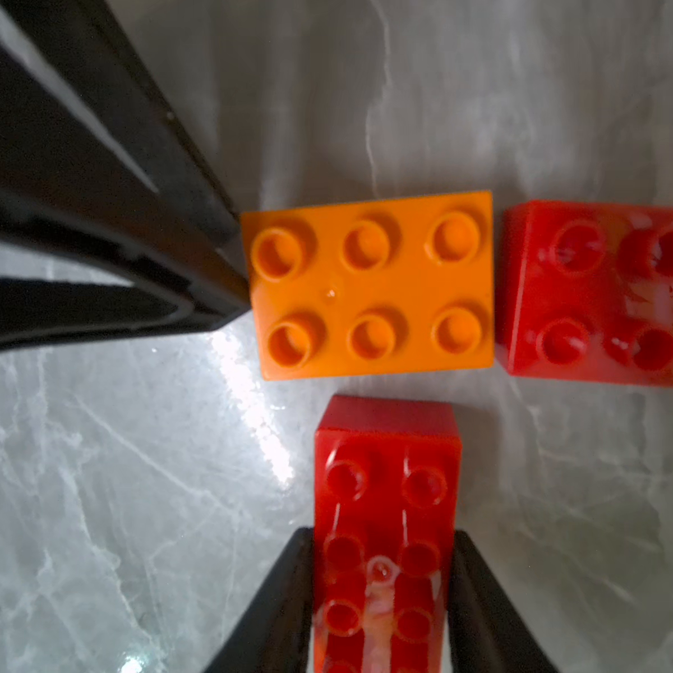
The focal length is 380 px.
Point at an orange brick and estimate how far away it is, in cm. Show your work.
Pixel: (372, 279)
Edge pixels: (251, 297), (492, 279)
Apparent span = √((492 - 251)² + (297 - 279)²) = 242 px
Physical span ≈ 4.7 cm
Depth = focal length × physical span / apparent span = 380 × 4.7 / 242 = 7.4 cm
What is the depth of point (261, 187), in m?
0.090
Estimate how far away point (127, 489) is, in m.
0.110
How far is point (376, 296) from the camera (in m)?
0.073
